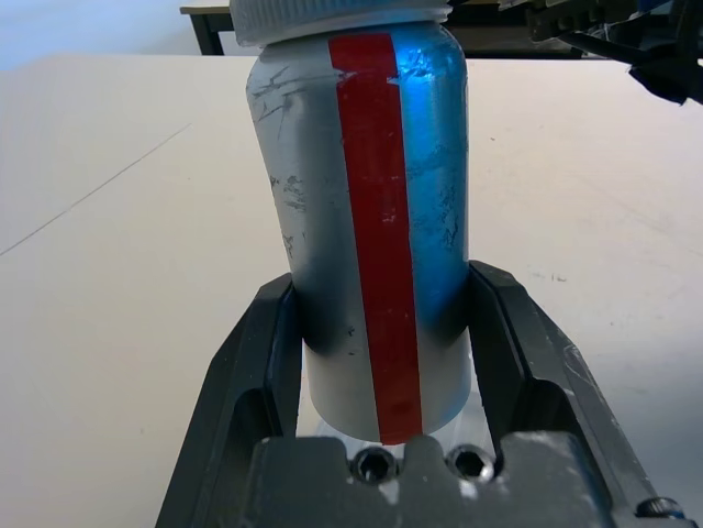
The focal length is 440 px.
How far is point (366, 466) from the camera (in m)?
0.062
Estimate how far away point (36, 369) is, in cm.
24.5
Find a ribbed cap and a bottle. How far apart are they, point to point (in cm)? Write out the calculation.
Ribbed cap: pixel (261, 21), depth ≈ 8.1 cm
Bottle: pixel (357, 83), depth ≈ 7.7 cm
Difference in the image plane ≈ 2.2 cm
Depth difference = 8.1 - 7.7 = 0.4 cm
Total distance = sqrt(difference in the image plane^2 + depth difference^2) = sqrt(2.2^2 + 0.4^2) = 2.2 cm
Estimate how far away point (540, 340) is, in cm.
8.3
